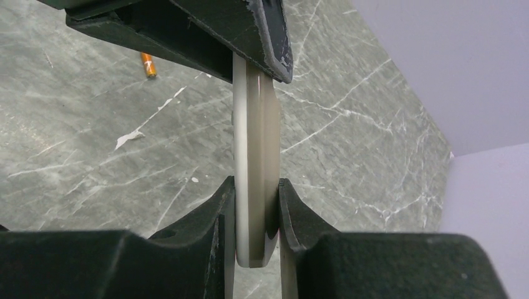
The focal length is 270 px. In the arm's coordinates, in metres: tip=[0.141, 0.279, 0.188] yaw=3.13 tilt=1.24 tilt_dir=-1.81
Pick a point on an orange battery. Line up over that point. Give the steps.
Orange battery: at (151, 68)
Going straight down, the gripper lands at: (175, 206)
Error right in the picture ~ -0.046 m
Error up in the picture ~ 0.152 m
Picture right, in the arm's axes = (cos(yaw), sin(yaw)) = (cos(3.13), sin(3.13)) = (-1.000, 0.012)
Picture up, in the arm's axes = (-sin(yaw), cos(yaw)) = (-0.012, -1.000)
Move = error right * picture right + error up * picture up = -0.046 * (-1.000, 0.012) + 0.152 * (-0.012, -1.000) = (0.044, -0.153) m
Target = tip + move = (0.141, 0.279) + (0.044, -0.153) = (0.185, 0.126) m
Length of the move = sqrt(0.044**2 + (-0.153)**2) = 0.159 m
Lined up before moving (within 0.02 m)? 0.159 >= 0.02, so no
